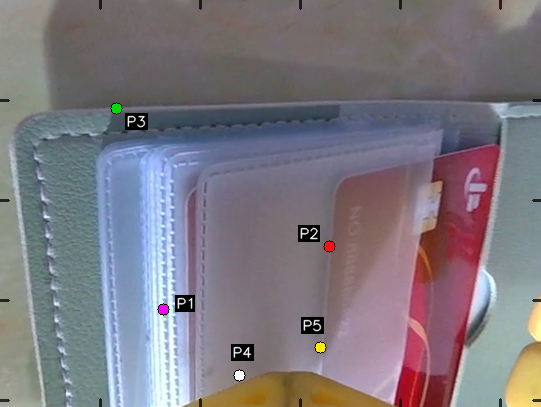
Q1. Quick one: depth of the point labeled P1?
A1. 8.3 cm

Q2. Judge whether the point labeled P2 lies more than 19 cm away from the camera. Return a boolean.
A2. false

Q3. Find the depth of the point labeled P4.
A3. 9.0 cm

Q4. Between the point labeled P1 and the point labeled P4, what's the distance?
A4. 1.9 cm

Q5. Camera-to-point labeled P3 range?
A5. 8.3 cm

